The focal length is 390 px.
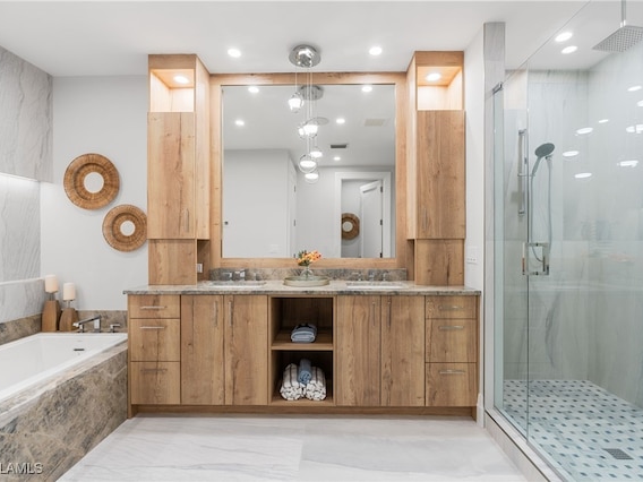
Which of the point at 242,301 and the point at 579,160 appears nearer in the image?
the point at 579,160

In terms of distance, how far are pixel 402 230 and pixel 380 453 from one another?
5.48 ft

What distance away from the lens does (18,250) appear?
3115 millimetres

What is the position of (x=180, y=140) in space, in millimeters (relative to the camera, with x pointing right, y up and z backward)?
(-1074, 765, -3012)

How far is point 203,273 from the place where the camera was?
11.0 ft

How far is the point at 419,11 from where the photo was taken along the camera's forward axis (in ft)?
7.91

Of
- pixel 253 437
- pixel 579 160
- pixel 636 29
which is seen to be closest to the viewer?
pixel 636 29

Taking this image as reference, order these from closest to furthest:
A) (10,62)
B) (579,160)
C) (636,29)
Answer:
(636,29) < (579,160) < (10,62)

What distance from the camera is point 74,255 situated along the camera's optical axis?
11.0 feet

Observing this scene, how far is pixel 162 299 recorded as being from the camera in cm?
274

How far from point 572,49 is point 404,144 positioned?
4.51ft

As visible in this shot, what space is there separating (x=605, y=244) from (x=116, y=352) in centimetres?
291

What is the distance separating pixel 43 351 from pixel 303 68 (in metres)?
2.99

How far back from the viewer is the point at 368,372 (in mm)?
2677

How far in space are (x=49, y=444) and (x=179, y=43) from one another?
2.59 m

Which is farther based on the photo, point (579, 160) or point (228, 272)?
point (228, 272)

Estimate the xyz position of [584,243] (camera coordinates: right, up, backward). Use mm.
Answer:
(1267, -13, -1871)

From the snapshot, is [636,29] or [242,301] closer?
[636,29]

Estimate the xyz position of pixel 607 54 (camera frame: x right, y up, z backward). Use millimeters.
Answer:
(1323, 862, -1798)

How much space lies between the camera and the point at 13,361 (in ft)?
9.19

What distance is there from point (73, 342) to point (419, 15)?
11.2 feet

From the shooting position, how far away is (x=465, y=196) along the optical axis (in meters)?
2.89

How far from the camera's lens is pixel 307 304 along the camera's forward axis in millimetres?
3250
